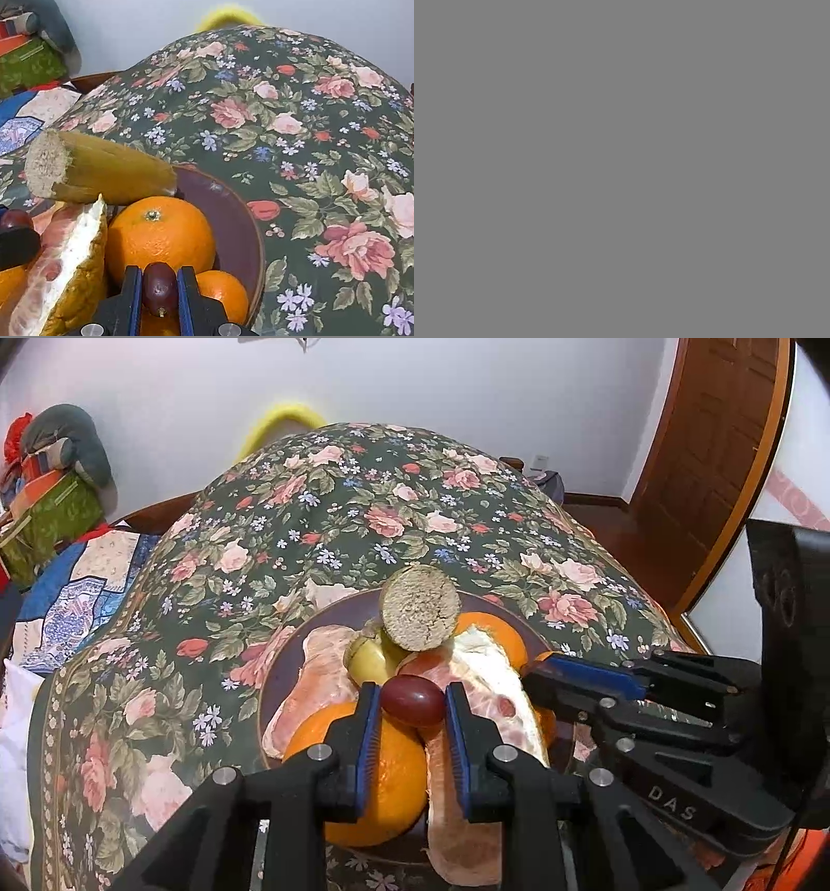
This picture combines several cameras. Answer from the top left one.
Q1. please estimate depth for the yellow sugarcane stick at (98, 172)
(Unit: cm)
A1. It's about 13.7 cm away.

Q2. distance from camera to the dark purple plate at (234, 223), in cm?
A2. Around 18.2 cm.

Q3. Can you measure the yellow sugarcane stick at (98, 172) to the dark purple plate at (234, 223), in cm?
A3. About 9.1 cm.

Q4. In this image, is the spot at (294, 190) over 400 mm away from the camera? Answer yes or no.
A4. no

